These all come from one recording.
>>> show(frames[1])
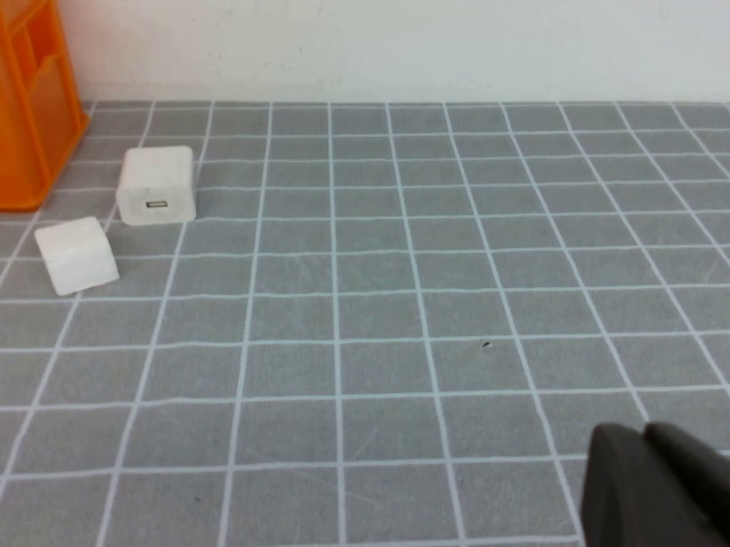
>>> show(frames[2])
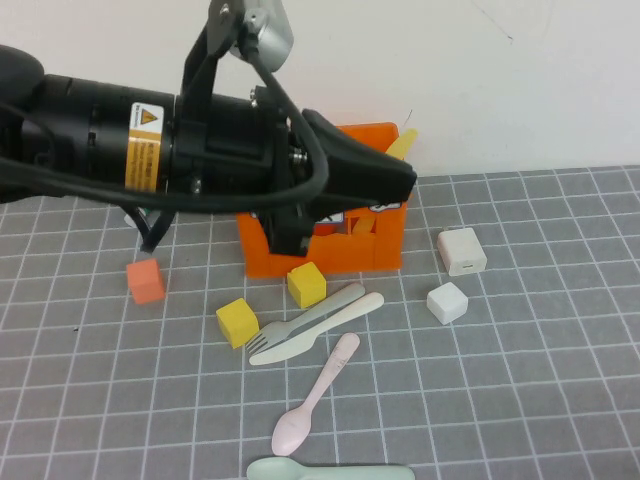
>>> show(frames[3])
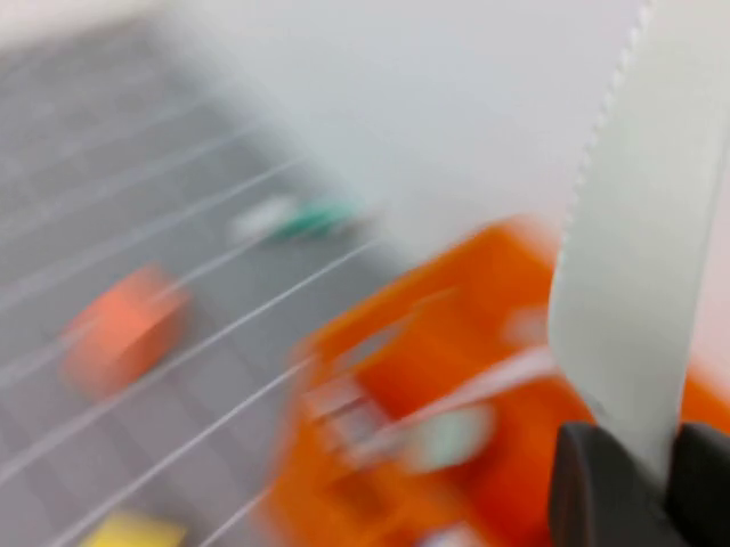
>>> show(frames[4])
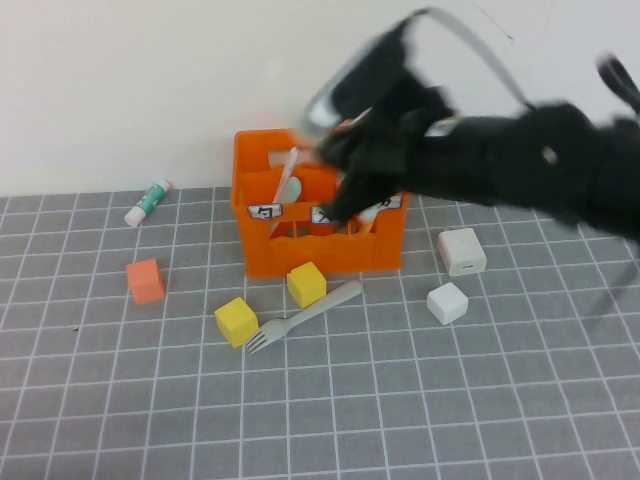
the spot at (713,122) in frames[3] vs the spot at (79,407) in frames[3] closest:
The spot at (713,122) in frames[3].
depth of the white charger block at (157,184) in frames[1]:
47.5 centimeters.
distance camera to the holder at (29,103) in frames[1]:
46.4 centimeters.
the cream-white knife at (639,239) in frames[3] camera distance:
11.4 centimeters.
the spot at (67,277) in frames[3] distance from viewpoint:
41.3 centimeters.
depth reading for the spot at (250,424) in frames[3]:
38.3 centimeters.
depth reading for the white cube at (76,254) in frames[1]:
42.1 centimeters.
